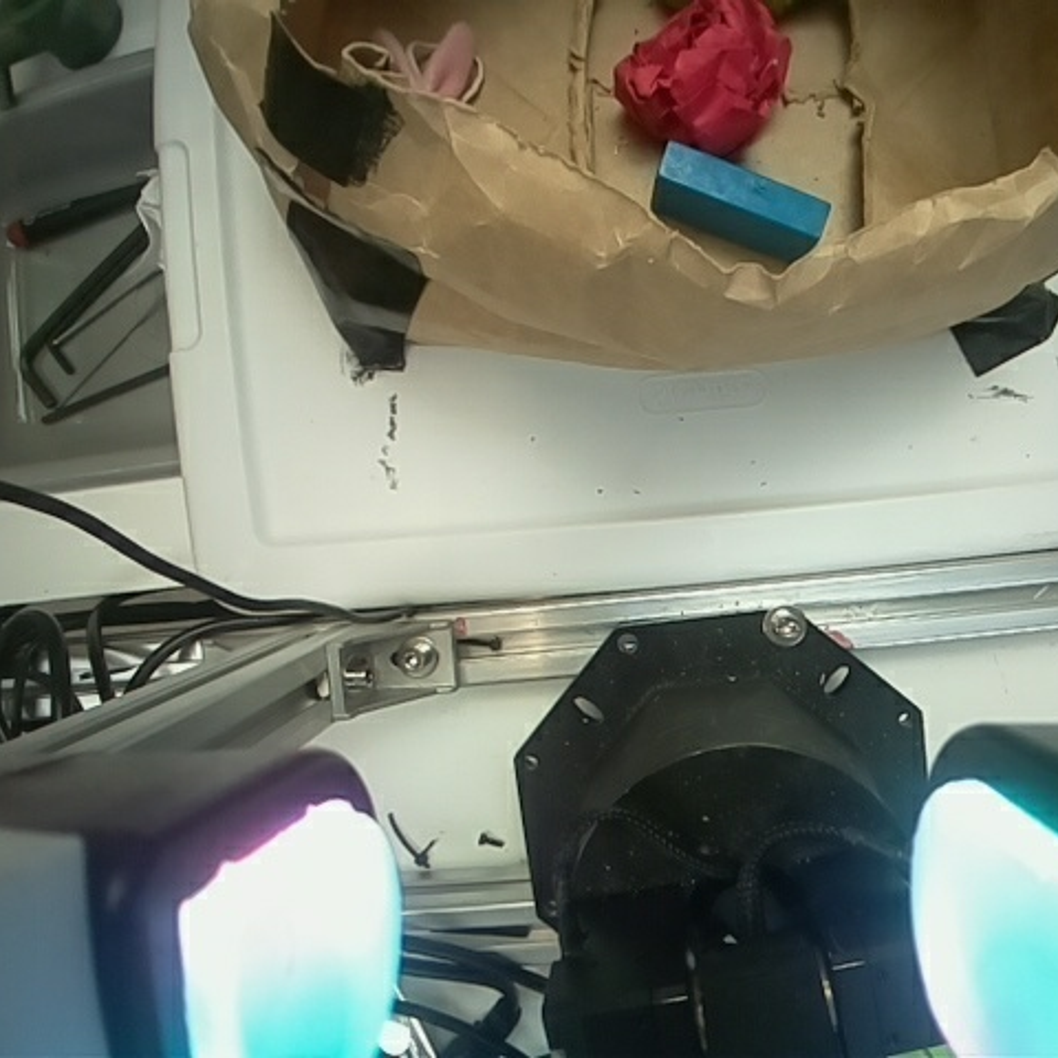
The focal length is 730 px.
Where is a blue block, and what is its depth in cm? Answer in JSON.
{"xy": [741, 199], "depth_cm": 25.4}
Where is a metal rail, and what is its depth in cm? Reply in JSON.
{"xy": [884, 607], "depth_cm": 28.0}
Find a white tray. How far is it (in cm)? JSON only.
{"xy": [688, 463], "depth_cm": 28.4}
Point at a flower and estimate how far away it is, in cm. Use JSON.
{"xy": [706, 69], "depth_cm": 24.1}
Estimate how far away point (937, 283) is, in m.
0.190
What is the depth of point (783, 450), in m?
0.283
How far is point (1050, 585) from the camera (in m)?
0.279
